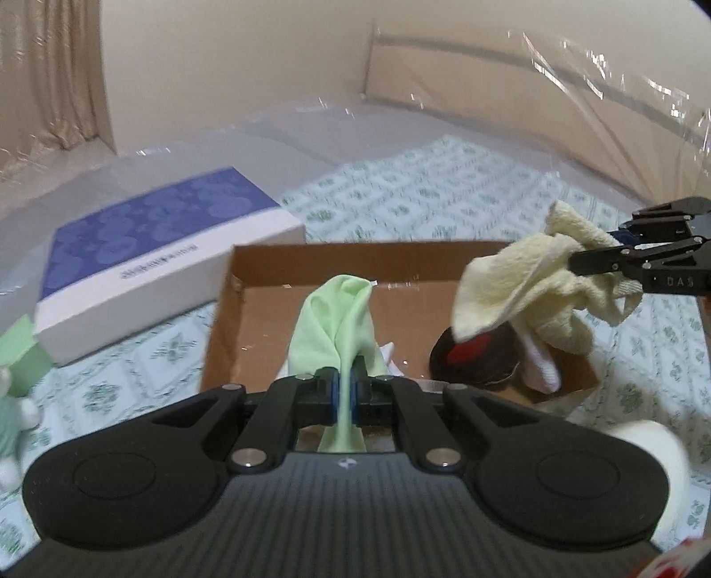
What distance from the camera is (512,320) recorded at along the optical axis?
241 millimetres

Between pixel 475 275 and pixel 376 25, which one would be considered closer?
pixel 475 275

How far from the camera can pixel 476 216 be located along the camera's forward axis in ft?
1.760

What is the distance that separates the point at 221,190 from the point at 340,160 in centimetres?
32.3

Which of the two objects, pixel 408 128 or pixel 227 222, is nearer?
pixel 227 222

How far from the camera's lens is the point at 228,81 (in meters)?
0.992

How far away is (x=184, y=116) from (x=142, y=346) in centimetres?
96.7

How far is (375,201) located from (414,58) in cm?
114.1

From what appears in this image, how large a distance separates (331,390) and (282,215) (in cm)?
33.0

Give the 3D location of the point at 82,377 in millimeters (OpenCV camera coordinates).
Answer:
(-288, 105, 267)

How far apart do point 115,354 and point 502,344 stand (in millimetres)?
392

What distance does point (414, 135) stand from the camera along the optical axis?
934 mm

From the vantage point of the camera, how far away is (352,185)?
0.604 meters

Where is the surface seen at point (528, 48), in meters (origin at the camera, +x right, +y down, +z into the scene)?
(0.699, -0.891, 0.888)

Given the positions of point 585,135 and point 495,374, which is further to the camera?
point 585,135

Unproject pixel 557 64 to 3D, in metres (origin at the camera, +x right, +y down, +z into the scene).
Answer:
(0.785, -0.805, 0.841)

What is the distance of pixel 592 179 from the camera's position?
83.5cm

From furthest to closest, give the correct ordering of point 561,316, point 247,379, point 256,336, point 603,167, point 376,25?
point 376,25 > point 603,167 > point 256,336 > point 247,379 > point 561,316

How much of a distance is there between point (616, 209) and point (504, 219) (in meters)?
0.505

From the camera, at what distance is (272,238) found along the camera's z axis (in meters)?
0.377

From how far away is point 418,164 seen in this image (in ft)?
2.336

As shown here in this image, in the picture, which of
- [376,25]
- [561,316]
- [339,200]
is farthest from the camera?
[376,25]

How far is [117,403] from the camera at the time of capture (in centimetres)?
25.3
